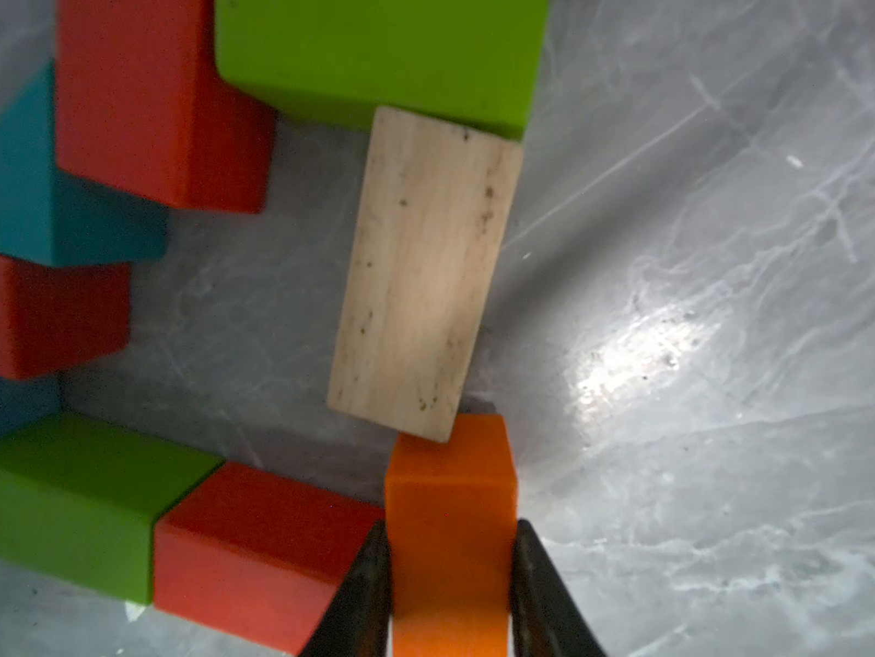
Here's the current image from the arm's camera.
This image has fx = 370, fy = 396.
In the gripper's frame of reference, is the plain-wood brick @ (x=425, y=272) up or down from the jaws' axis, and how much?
Up by 6.4 centimetres.
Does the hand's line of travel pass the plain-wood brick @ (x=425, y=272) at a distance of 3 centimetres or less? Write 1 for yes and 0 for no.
0
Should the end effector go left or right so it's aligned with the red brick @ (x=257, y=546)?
Left.
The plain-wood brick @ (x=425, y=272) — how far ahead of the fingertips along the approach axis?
0.9 centimetres.
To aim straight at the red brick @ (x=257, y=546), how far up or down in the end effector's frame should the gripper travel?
Down by 0.5 centimetres.
